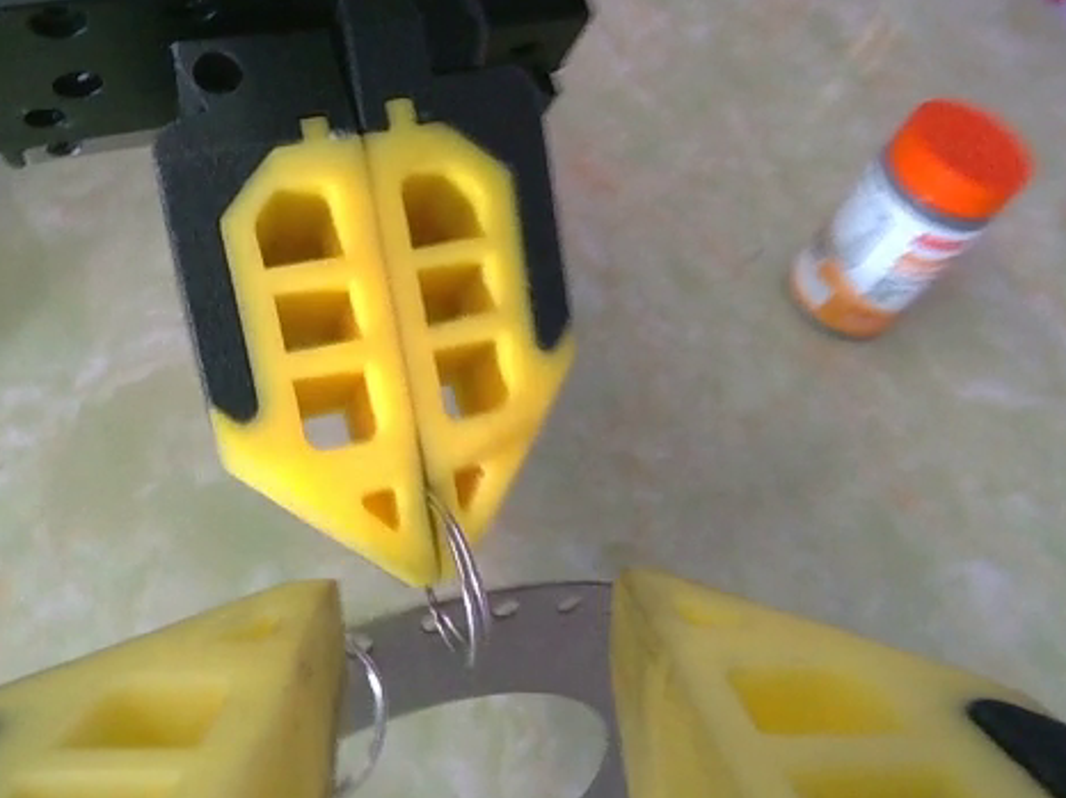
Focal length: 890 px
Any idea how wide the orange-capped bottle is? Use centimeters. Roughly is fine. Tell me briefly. About 5 centimetres.
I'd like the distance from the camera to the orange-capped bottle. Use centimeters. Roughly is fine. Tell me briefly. Maybe 34 centimetres.
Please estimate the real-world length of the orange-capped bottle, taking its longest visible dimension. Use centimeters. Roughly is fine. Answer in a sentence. I make the orange-capped bottle about 11 centimetres.
